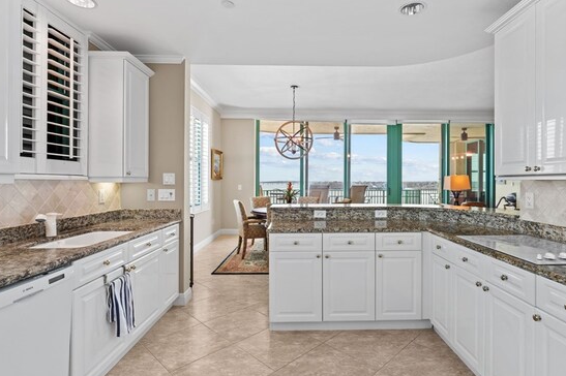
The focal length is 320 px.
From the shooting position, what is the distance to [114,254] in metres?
2.21

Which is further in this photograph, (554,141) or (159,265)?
(159,265)

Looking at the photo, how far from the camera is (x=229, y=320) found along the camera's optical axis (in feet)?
9.91

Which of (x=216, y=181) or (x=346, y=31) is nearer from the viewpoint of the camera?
(x=346, y=31)

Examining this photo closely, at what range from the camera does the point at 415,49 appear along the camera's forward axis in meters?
3.11

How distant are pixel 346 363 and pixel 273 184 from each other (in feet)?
19.4

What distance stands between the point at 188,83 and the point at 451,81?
442 centimetres

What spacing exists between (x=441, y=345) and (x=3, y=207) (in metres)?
3.28

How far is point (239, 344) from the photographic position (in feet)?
8.42

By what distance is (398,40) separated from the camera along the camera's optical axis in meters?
2.93

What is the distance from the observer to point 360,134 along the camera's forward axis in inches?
314

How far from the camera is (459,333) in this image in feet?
7.06

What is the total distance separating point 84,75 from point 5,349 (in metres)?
2.18

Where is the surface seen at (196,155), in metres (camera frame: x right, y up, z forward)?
(-1.57, 0.59, 5.97)

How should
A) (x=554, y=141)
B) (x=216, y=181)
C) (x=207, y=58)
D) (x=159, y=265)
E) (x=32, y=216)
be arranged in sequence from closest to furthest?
(x=554, y=141) < (x=32, y=216) < (x=159, y=265) < (x=207, y=58) < (x=216, y=181)

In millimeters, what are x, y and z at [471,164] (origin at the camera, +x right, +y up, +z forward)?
(4837, 594, 8019)

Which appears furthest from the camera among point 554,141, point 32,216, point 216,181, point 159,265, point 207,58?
point 216,181

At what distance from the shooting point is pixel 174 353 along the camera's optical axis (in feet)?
8.03

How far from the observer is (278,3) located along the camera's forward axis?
2.37m

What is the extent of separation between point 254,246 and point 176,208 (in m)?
3.13

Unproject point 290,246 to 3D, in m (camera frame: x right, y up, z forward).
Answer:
(0.07, -0.49, 2.70)

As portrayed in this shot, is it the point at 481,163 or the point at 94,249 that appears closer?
the point at 94,249

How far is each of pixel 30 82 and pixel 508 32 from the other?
10.7 ft
